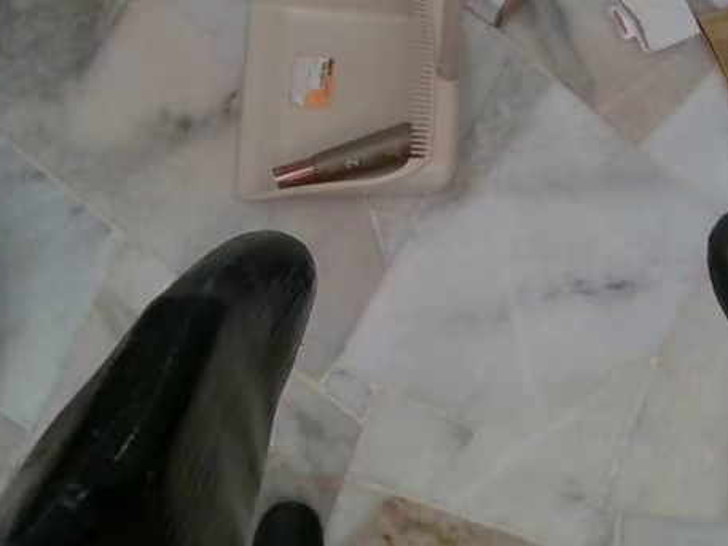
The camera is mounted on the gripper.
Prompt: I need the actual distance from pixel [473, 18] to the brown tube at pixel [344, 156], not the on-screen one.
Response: roughly 26.8 centimeters

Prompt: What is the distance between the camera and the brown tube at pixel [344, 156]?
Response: roughly 73.5 centimeters

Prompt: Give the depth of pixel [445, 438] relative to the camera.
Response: roughly 71.8 centimeters

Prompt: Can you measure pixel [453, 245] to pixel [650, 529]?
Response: roughly 38.8 centimeters

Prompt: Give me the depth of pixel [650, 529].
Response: roughly 70.3 centimeters

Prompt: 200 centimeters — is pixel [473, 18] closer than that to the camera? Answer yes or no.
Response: yes

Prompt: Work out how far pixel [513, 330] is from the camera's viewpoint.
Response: roughly 73.7 centimeters

